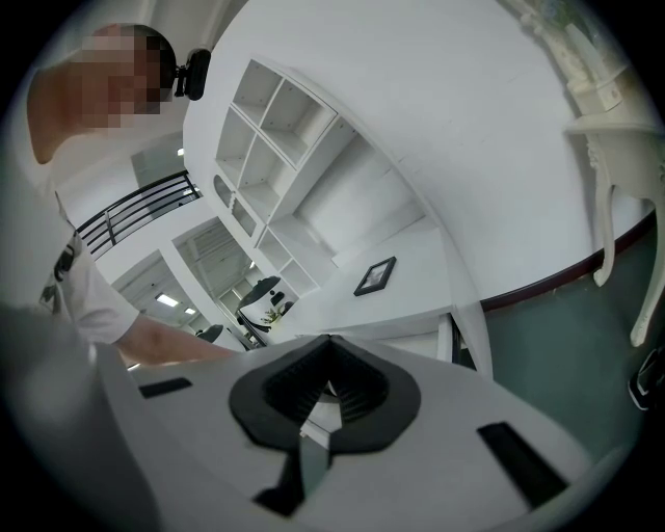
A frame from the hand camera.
depth check: the spot at (358, 264) beyond the spot at (212, 233)? (Y/N) Answer: N
Range to the spot at (360, 227) (centimeters)? Leave out the unit. Answer: 92.8
Depth to the spot at (249, 182), please. Report lengths in centimeters. Leave out the unit. Answer: 89.0
farther from camera: the spot at (213, 273) or the spot at (460, 208)? Answer: spot at (213, 273)
Under 50 cm from the camera, the spot at (350, 161)? (Y/N) Answer: N
